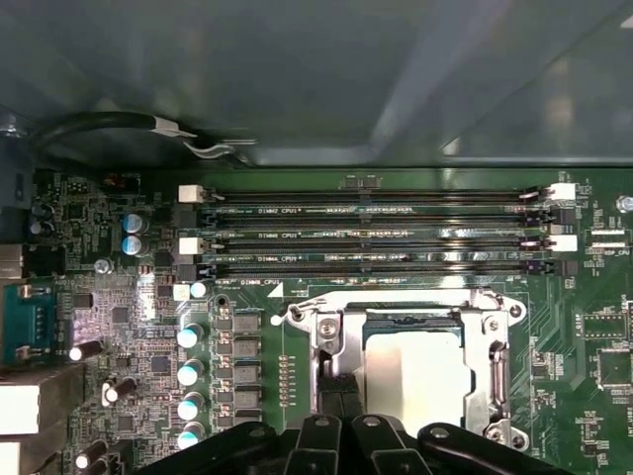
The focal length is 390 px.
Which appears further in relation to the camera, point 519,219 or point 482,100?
point 519,219

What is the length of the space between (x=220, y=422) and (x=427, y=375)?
0.290ft

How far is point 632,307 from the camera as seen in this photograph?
17.2 cm

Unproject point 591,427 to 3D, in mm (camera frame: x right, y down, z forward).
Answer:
(121, 81, 169)

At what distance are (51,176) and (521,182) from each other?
0.665ft

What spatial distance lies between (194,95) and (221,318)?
9.4 cm

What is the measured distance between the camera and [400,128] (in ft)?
0.424

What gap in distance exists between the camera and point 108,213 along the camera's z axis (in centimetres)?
16.6

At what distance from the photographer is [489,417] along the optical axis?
0.163 meters

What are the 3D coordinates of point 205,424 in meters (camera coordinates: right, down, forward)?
(-0.046, 0.077, 0.164)

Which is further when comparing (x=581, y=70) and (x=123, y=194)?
(x=123, y=194)

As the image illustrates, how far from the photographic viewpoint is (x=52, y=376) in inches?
5.62

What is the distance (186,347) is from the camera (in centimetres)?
16.4

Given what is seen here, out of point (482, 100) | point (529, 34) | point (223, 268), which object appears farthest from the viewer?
point (223, 268)

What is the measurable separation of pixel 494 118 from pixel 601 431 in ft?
0.488

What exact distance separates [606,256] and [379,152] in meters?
0.113

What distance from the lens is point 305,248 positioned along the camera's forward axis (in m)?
0.167

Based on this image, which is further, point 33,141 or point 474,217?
point 474,217

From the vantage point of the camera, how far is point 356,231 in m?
0.168

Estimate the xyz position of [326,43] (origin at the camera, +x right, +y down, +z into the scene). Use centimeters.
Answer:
(0.3, -4.0, 7.9)

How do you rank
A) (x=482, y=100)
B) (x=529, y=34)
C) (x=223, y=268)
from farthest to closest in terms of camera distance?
(x=223, y=268)
(x=482, y=100)
(x=529, y=34)

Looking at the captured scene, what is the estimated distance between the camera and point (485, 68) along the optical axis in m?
0.087

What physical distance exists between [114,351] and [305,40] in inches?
5.80
